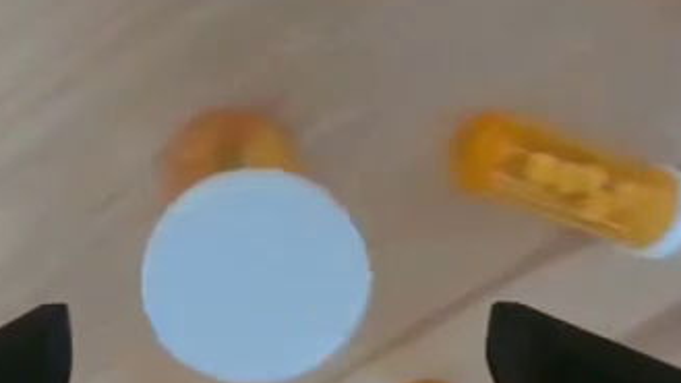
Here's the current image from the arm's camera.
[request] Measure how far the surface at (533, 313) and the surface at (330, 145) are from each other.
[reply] About 0.097 meters apart.
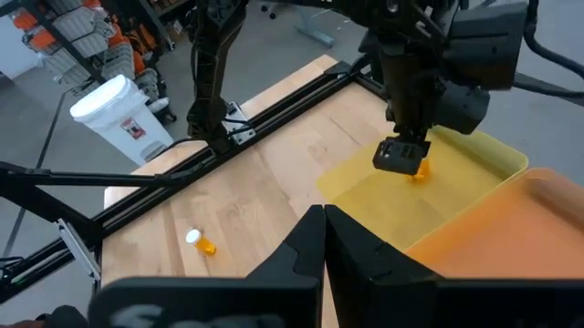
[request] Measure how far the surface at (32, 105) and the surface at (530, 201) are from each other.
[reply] About 5.918 meters apart.
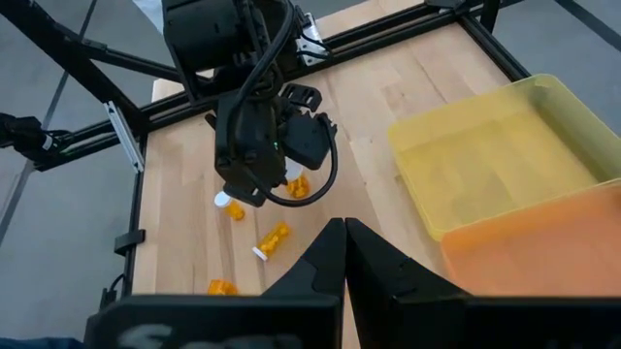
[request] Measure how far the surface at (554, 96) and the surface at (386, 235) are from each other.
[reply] About 0.319 meters apart.
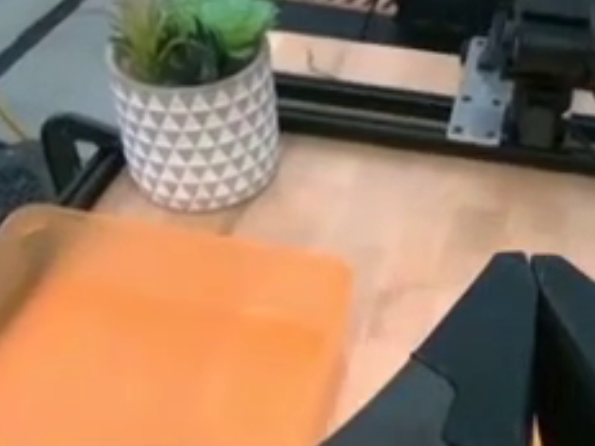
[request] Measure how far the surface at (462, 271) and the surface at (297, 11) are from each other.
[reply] About 2.121 meters apart.
